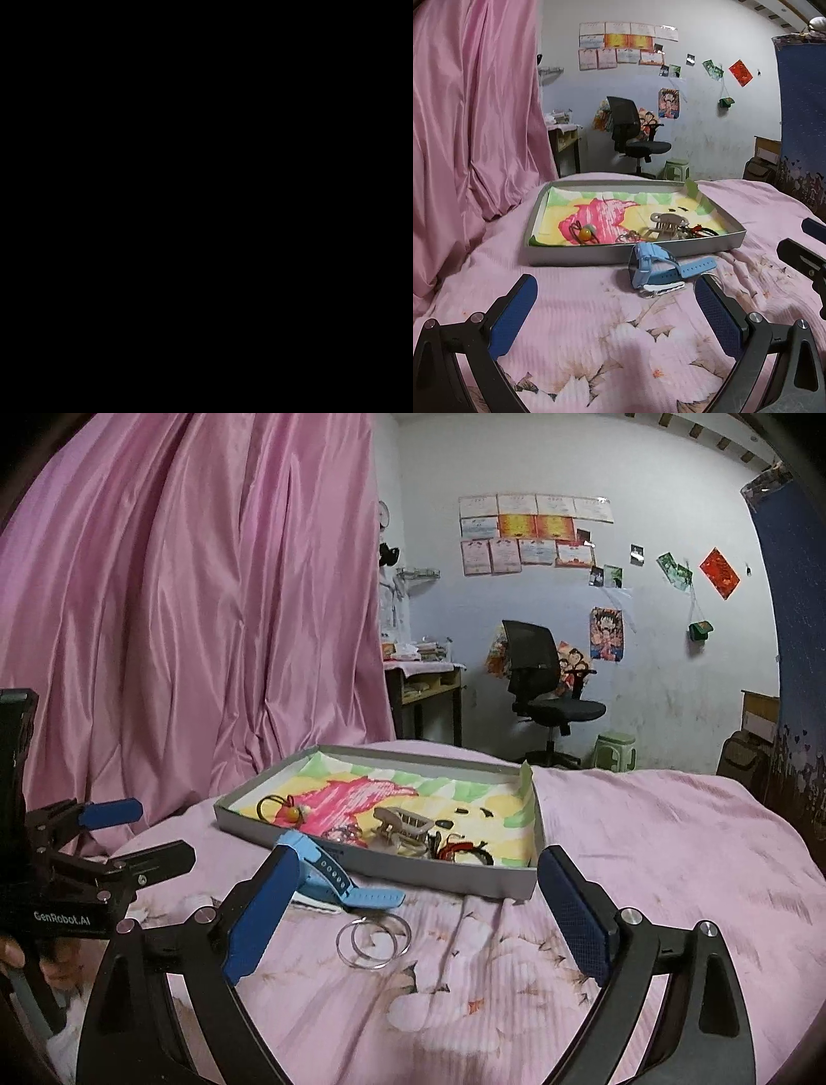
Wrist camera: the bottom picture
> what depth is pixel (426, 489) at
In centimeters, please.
179.8 centimetres
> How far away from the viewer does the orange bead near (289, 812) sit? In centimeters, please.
34.1 centimetres
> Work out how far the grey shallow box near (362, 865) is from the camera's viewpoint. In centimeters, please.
26.6 centimetres
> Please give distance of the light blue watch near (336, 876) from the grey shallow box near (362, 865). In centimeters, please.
3.5 centimetres
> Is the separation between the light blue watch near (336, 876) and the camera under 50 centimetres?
yes
